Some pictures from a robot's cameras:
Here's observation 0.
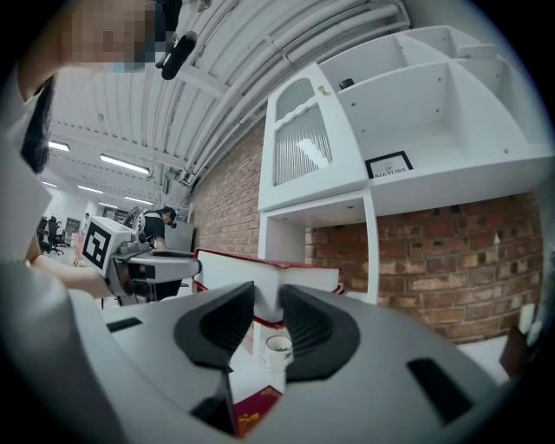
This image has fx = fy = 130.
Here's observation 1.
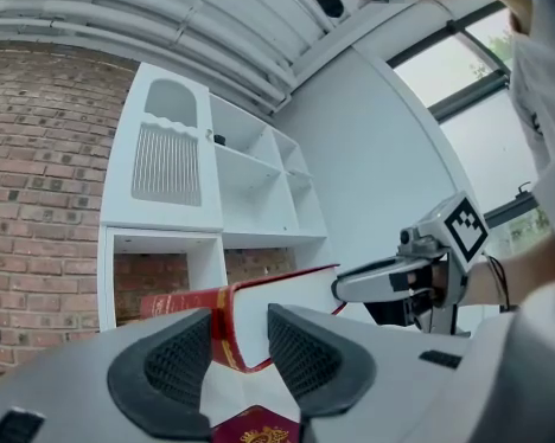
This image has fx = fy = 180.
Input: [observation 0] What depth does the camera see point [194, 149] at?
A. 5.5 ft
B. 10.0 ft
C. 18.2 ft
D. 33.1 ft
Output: A. 5.5 ft
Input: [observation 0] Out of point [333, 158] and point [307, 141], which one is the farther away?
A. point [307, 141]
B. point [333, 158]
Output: A. point [307, 141]
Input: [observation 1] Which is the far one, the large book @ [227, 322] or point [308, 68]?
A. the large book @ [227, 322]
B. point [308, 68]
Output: B. point [308, 68]
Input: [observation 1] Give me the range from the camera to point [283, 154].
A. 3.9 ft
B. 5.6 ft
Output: A. 3.9 ft
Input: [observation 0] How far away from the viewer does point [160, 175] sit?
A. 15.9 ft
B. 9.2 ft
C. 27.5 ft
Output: B. 9.2 ft
